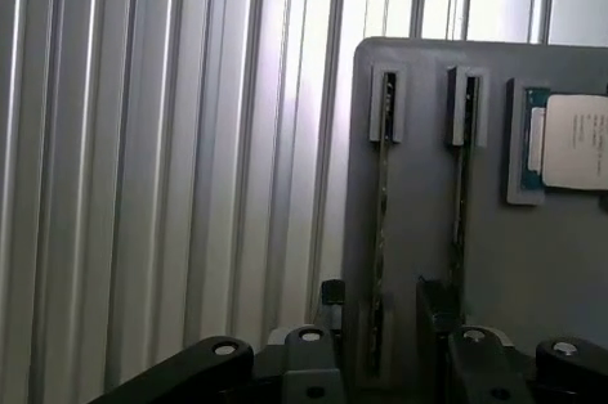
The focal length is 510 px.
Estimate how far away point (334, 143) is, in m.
0.251
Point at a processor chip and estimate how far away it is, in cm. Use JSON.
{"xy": [588, 126], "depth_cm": 22.3}
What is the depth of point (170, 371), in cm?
9.0
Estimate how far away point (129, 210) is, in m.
0.255
